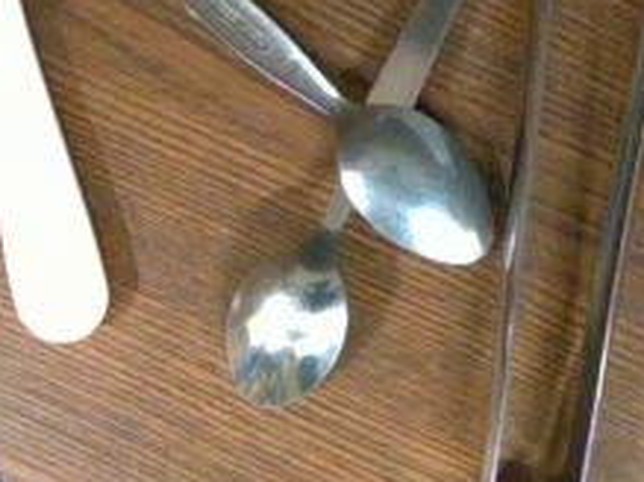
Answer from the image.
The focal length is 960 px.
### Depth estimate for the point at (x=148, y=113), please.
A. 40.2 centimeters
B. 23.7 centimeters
B

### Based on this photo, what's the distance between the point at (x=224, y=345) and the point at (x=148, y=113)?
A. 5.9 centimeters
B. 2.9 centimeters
A

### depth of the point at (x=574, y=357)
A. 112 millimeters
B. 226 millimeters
B

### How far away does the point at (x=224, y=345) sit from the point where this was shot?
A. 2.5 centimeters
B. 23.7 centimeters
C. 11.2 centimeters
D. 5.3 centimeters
B

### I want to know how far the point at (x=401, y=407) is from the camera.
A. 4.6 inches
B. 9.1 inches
B

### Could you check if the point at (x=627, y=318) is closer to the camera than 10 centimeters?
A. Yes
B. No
B

